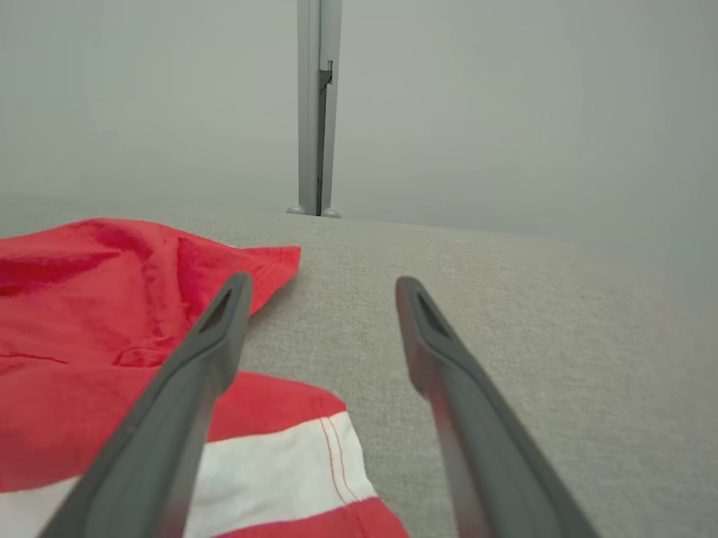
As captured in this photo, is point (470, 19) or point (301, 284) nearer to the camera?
point (301, 284)

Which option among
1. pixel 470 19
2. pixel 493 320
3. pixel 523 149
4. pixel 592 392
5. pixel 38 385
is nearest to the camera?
pixel 38 385

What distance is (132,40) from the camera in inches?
22.45

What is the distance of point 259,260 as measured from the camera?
258 mm

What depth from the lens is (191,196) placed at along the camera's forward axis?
2.328 ft

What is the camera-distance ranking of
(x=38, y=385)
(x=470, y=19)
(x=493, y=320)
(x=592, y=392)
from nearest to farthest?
(x=38, y=385)
(x=592, y=392)
(x=493, y=320)
(x=470, y=19)

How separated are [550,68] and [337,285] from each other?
1.668ft

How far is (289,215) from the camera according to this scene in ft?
1.349

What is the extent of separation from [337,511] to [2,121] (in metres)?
0.952

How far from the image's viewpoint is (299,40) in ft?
1.845

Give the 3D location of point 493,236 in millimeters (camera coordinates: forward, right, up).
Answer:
(410, 145, 36)

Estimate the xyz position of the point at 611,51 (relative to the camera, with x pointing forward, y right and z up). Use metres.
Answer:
(0.538, 0.363, 0.313)

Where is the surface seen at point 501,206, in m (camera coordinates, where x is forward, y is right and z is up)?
(0.677, 0.254, 0.113)

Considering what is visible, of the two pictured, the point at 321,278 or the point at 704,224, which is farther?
the point at 704,224

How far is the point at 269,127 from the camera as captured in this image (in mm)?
634

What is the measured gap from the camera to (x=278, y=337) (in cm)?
23.5

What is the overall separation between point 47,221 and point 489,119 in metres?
0.619

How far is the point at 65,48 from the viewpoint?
1.898ft

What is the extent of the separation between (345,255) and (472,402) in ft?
0.868

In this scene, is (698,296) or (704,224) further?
(704,224)

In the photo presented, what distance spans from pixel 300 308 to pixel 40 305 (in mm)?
171

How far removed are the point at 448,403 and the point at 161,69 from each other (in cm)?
72.9

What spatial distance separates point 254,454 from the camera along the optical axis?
6.25 inches
